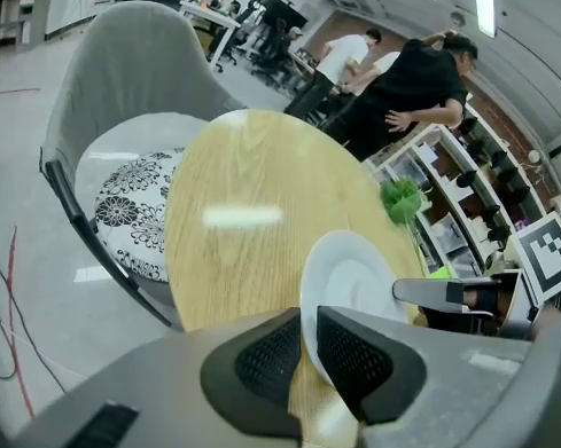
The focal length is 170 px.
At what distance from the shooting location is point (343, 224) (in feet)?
0.78

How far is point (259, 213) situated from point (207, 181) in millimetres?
55

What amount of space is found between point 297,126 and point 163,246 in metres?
0.37

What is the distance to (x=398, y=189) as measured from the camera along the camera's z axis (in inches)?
14.81

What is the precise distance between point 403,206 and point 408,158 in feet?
6.55

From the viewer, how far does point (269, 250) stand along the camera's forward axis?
14.9 cm

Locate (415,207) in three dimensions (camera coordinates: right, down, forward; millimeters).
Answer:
(338, -40, 355)

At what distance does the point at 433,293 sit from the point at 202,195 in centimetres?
22.7

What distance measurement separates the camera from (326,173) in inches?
11.56

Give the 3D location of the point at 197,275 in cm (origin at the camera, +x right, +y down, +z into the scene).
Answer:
(-5.5, 3.4, 10.9)

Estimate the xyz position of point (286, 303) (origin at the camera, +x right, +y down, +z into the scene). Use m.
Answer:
(0.003, 0.063, 0.132)

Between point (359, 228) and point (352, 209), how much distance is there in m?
0.04

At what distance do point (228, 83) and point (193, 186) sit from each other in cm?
278.1

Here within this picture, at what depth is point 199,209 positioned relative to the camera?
0.435ft

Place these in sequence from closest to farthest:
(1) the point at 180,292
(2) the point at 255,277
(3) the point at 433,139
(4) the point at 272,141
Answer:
1. (1) the point at 180,292
2. (2) the point at 255,277
3. (4) the point at 272,141
4. (3) the point at 433,139

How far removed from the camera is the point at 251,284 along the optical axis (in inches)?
4.95

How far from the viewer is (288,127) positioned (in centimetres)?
30.7

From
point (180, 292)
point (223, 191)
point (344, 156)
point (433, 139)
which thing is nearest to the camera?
point (180, 292)

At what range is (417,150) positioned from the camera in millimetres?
1594

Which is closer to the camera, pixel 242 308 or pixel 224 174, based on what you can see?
pixel 242 308

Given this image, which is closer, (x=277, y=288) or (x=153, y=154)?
(x=277, y=288)

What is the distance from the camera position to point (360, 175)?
0.41 metres

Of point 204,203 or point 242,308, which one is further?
point 204,203
